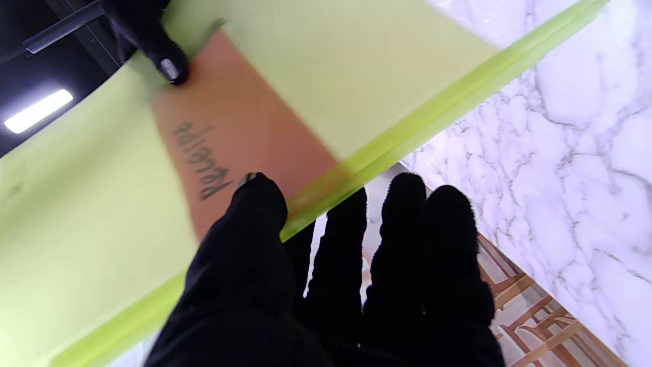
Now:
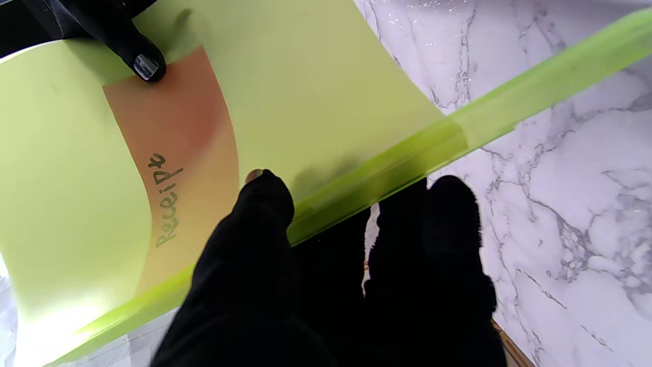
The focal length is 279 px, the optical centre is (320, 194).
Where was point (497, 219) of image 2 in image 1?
[571, 196]
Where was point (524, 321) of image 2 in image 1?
[604, 306]
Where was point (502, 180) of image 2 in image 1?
[577, 153]
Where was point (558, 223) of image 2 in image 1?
[646, 192]
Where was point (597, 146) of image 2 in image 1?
out of view
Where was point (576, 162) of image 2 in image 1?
out of view
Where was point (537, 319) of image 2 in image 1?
[620, 303]
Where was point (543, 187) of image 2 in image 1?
[628, 155]
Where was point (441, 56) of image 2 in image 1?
[502, 30]
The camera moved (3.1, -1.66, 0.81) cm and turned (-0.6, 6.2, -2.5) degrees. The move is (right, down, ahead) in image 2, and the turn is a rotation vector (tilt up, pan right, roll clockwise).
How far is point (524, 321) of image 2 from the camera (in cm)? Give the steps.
Match in image 1: (604, 306)
Lens distortion: too large to triangulate
Depth by eye ~ 31.6 cm
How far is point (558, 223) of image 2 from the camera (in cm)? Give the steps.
Match in image 1: (646, 192)
Lens distortion: too large to triangulate
Depth by eye ~ 21.7 cm
